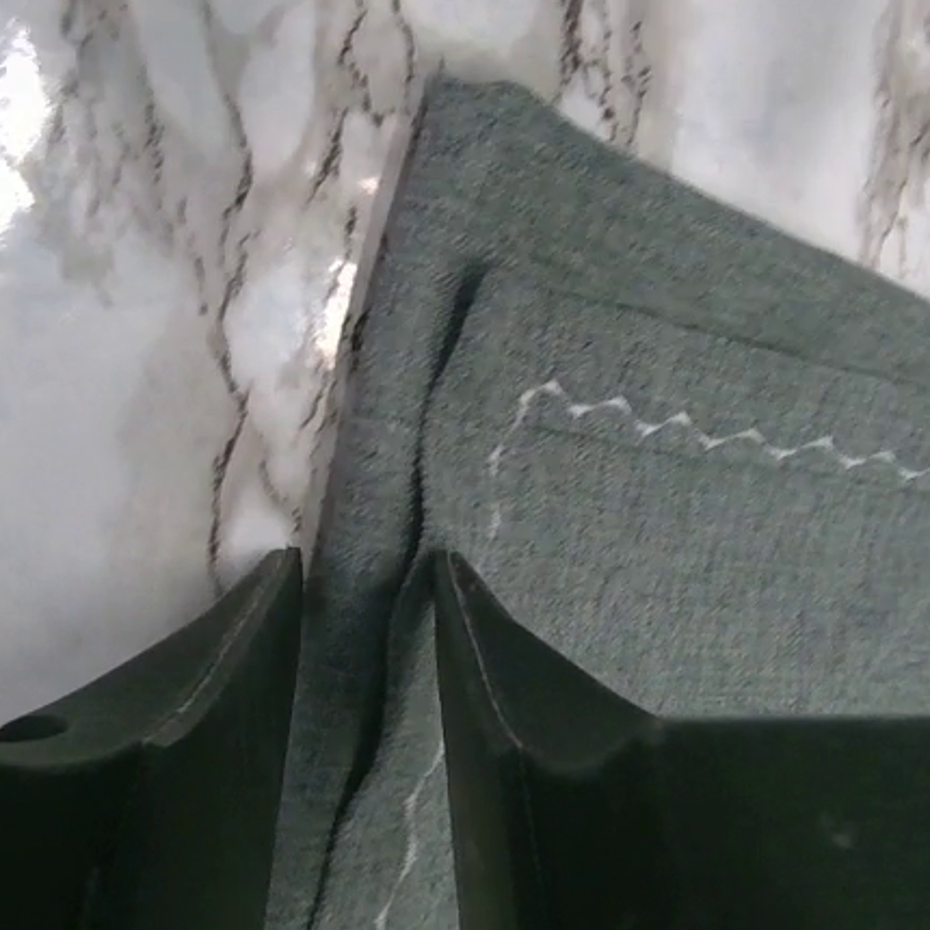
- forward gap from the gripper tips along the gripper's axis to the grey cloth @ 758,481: 4.2 cm
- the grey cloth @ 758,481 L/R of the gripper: Right
